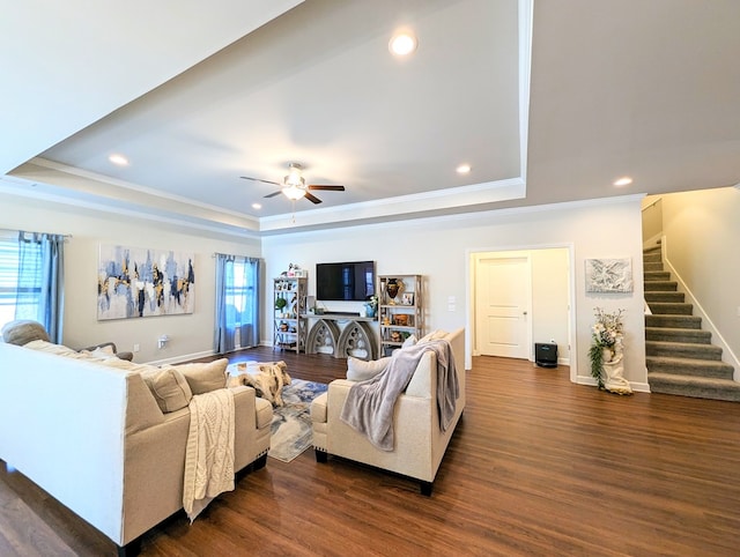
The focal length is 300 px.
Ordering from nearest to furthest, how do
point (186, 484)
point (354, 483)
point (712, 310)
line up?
point (186, 484), point (354, 483), point (712, 310)

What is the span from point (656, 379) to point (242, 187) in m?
6.38

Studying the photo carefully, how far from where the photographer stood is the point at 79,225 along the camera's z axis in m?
4.37

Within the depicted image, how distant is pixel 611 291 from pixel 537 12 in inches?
165

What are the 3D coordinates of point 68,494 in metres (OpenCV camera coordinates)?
(-1.80, 1.29, 1.79)

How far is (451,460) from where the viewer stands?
2.49 meters

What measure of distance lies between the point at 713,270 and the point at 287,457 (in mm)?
6116

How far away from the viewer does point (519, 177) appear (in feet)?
13.5

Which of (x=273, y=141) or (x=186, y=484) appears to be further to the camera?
(x=273, y=141)

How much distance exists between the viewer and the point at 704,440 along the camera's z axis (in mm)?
2758

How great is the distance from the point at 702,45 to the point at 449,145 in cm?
187

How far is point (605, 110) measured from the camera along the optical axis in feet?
6.93

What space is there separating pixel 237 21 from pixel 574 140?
2.64 metres

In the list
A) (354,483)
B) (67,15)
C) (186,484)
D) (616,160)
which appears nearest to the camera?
(67,15)

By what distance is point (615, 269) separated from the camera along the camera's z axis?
4.19m

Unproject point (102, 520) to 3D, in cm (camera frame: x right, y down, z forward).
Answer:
(-143, 130, 160)

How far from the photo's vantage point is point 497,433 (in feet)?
9.63

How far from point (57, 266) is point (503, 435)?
232 inches

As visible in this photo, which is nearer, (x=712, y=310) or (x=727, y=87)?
(x=727, y=87)

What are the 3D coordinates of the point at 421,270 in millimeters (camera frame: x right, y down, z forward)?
(957, -140, 5555)

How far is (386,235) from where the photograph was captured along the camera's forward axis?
19.3ft

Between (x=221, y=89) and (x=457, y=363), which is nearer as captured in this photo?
(x=221, y=89)

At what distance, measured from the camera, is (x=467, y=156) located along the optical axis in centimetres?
346
